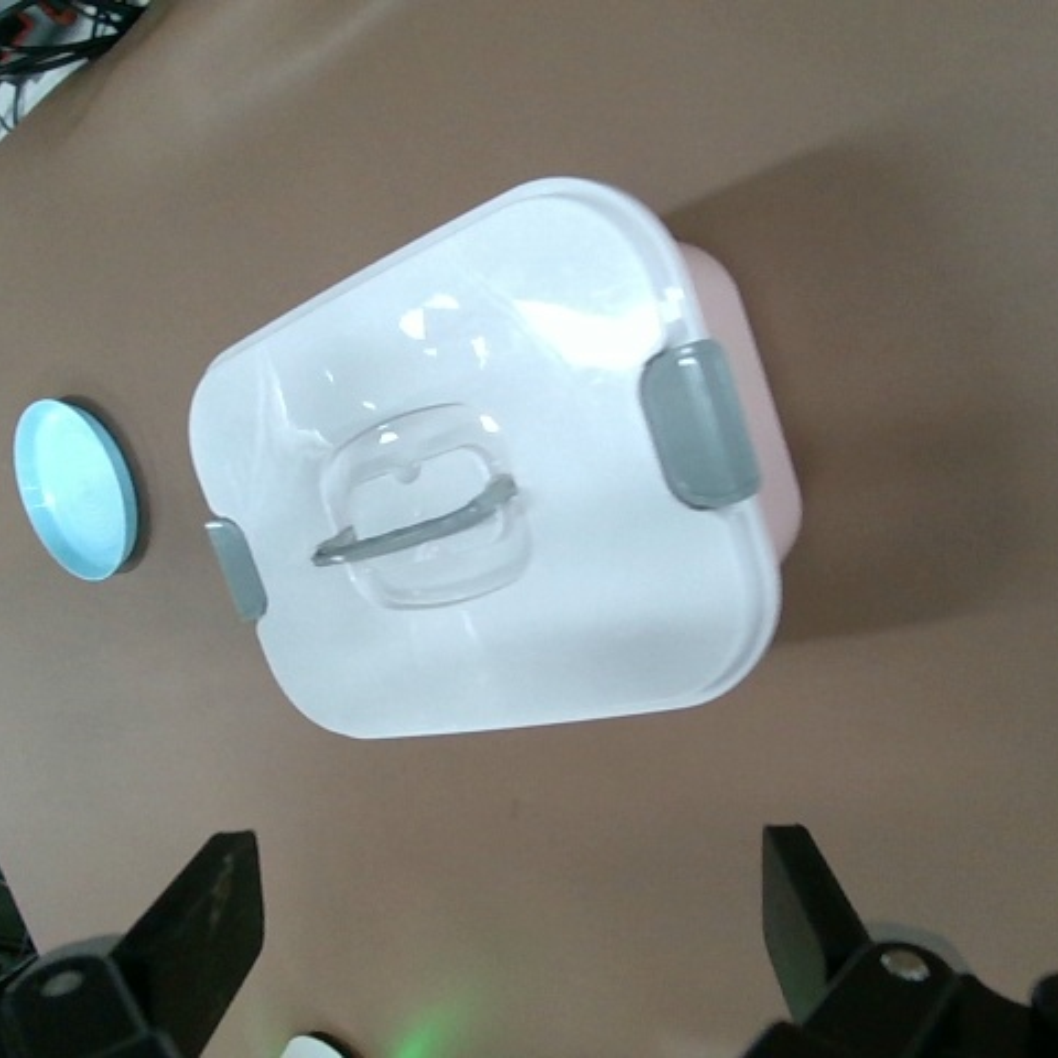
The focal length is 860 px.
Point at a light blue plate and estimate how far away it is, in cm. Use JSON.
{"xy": [69, 463], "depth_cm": 84.0}
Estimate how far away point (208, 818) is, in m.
0.905
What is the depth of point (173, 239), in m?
0.694
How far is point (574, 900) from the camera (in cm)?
66.0
